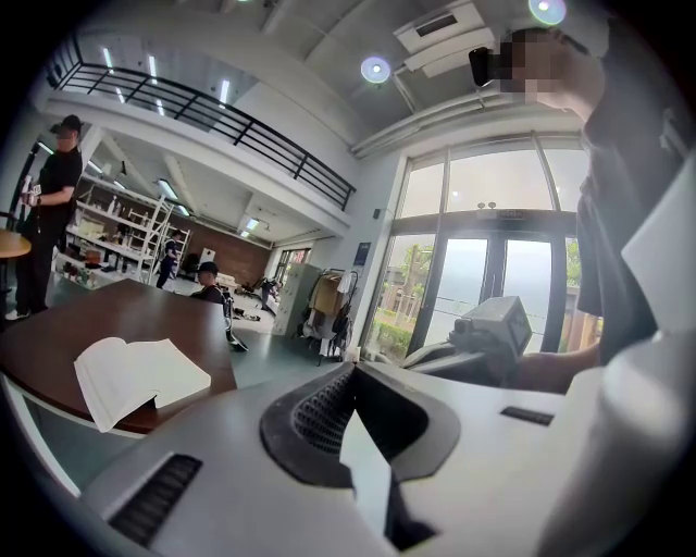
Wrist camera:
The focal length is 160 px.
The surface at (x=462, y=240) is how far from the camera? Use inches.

roughly 80.1 inches

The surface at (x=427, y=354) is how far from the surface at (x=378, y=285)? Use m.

roughly 2.676 meters

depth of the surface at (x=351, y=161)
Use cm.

roughly 365.0 centimeters

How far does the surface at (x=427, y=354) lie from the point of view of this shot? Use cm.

roughly 20.6 centimeters

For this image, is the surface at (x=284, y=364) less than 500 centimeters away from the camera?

yes

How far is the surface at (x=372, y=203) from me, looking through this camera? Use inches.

roughly 123.9 inches

